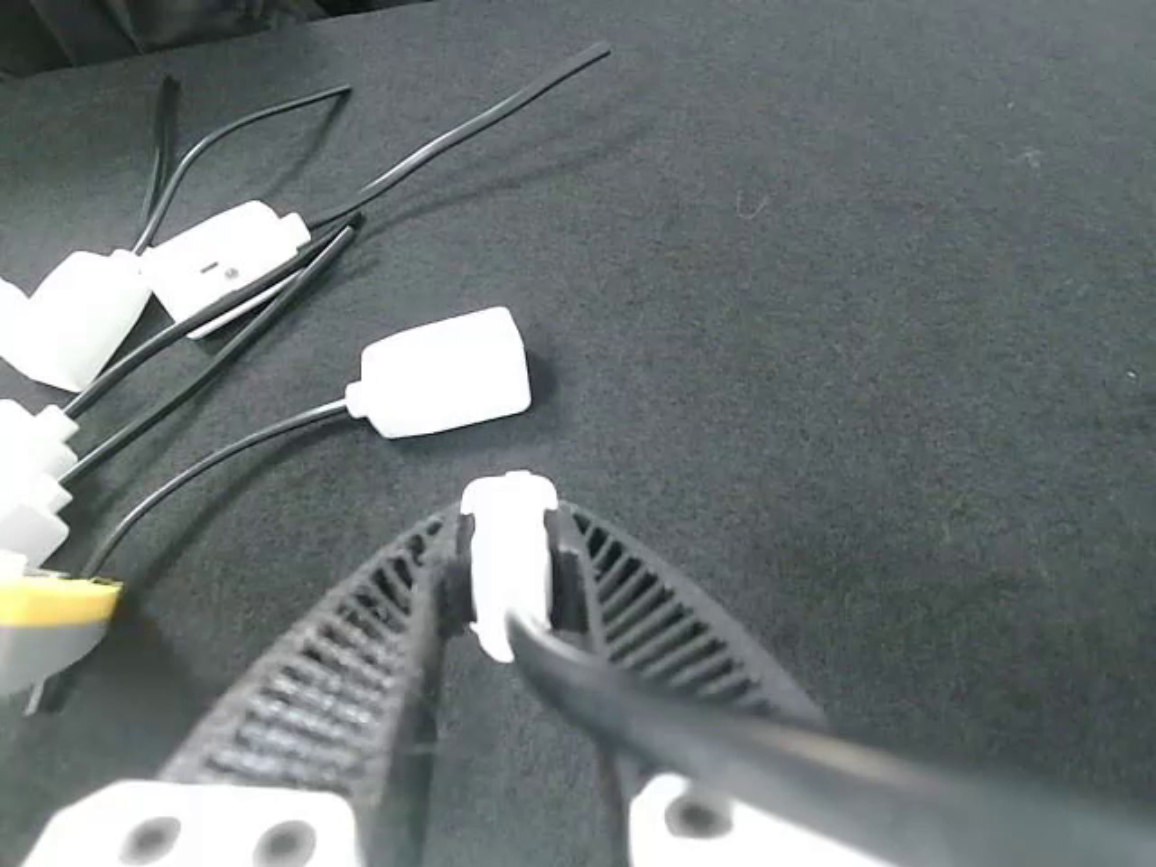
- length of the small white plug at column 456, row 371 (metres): 0.057
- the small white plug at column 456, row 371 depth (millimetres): 236
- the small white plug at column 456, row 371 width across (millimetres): 32
